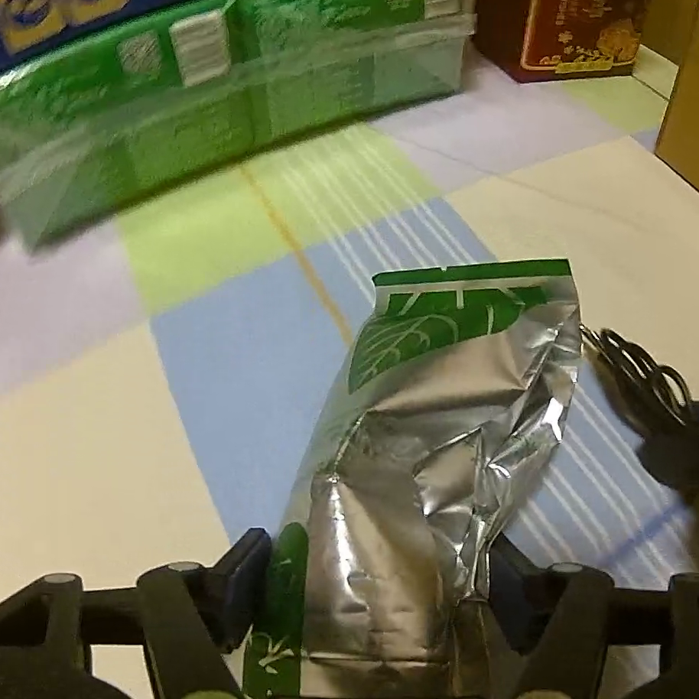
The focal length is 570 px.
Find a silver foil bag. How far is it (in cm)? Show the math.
Position in the image: (450, 398)
Edge pixels: (308, 449), (510, 514)
Size in the image = sqrt((510 - 308)**2 + (514 - 449)**2) = 212 px
True size ~ 5.2 cm
Depth = focal length * true size / size in the image = 570 * 5.2 / 212 = 14.0 cm
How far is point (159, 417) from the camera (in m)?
0.19
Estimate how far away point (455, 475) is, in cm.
13.4
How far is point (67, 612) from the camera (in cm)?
7.6
